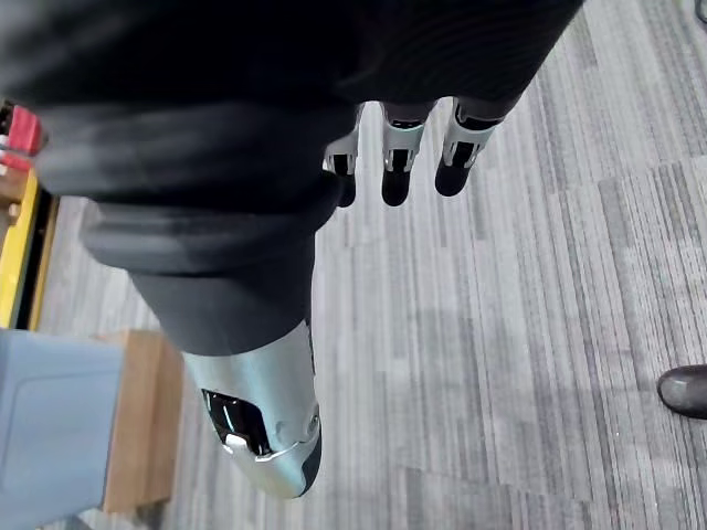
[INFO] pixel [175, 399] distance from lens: 114 cm.
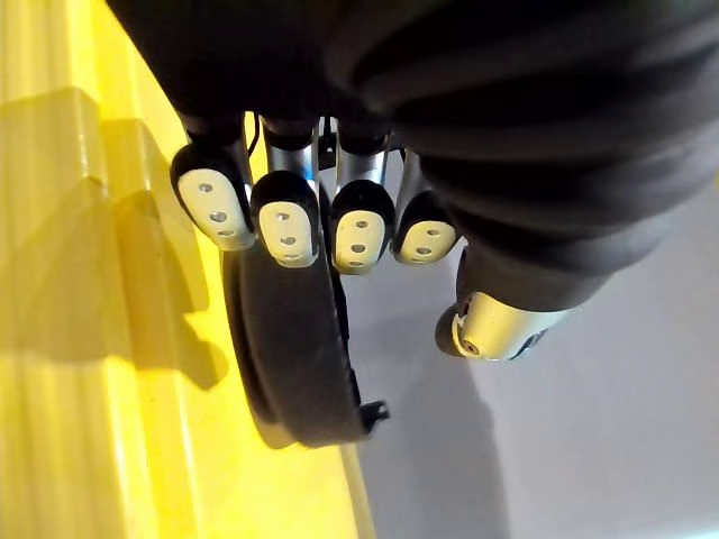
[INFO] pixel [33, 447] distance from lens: 7 cm.
